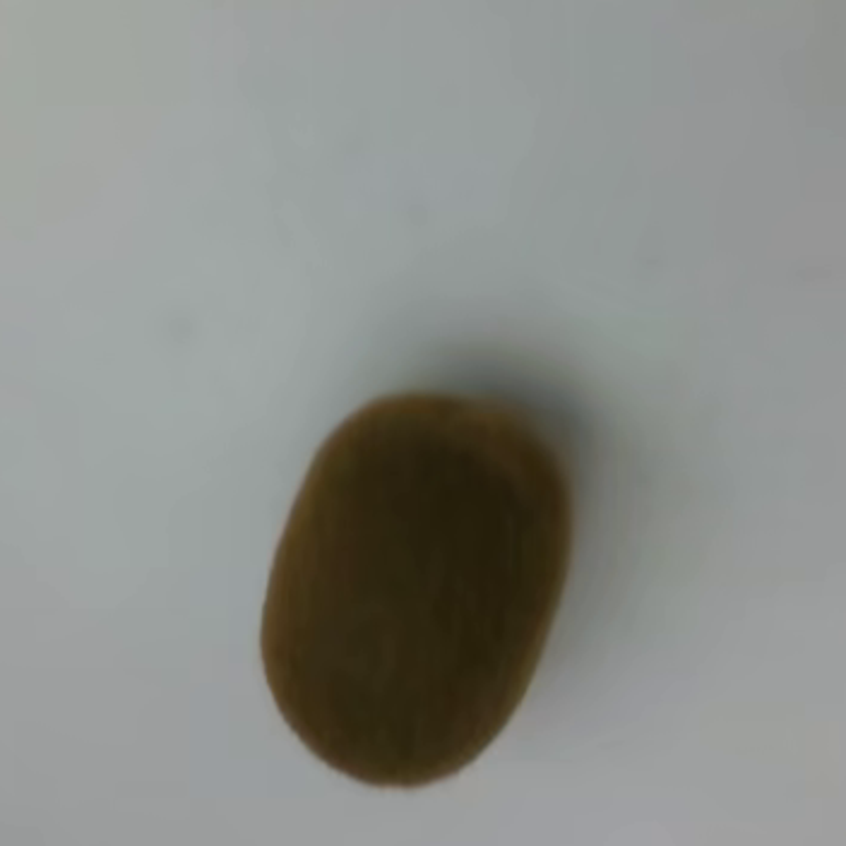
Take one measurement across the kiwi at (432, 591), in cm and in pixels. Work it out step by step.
True span: about 5.1 cm
Edge pixels: (281, 541), (548, 630)
Span in the image = sqrt((548 - 281)^2 + (630 - 541)^2) = 281 px
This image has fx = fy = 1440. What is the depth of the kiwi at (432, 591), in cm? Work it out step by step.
Distance from the camera = focal length * true span / span in the image = 1440 * 5.1 / 281 = 26.1 cm
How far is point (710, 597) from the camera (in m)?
0.295
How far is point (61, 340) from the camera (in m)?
0.308
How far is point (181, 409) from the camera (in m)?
0.307
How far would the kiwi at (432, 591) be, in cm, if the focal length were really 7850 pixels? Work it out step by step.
Distance from the camera = focal length * true span / span in the image = 7850 * 5.1 / 281 = 142.5 cm
